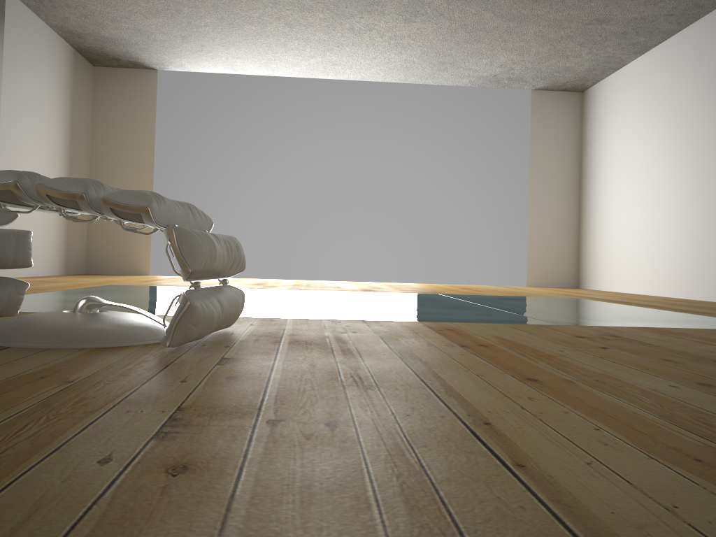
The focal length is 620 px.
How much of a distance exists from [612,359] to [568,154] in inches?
261

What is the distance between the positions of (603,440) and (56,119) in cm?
665

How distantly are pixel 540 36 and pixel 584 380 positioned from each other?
5347 mm

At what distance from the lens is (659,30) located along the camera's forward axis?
569cm

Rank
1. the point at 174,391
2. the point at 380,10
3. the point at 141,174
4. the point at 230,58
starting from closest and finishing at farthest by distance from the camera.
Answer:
the point at 174,391 → the point at 380,10 → the point at 230,58 → the point at 141,174

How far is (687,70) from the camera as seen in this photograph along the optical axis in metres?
5.57

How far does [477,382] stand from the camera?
4.00ft

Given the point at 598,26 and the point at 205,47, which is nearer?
the point at 598,26

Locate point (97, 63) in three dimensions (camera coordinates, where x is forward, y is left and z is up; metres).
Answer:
(7.22, 3.03, 2.17)

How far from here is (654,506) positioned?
0.60 metres

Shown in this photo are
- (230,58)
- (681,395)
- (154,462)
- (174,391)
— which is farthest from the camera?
(230,58)

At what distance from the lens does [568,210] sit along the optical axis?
25.3 feet

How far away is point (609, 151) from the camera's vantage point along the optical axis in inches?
276

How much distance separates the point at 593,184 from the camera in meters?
7.36

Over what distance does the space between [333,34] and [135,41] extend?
6.87 ft

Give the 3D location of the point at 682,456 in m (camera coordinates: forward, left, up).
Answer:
(0.77, -0.40, -0.26)

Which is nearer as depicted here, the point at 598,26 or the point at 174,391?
the point at 174,391

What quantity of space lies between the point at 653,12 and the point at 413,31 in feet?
6.85

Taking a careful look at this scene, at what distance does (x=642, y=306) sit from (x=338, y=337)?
2914mm

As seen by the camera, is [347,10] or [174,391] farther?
[347,10]

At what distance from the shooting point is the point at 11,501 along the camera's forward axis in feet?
1.85

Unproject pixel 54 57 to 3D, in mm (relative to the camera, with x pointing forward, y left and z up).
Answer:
(6214, 3046, 1927)

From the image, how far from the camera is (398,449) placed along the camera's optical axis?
756 millimetres
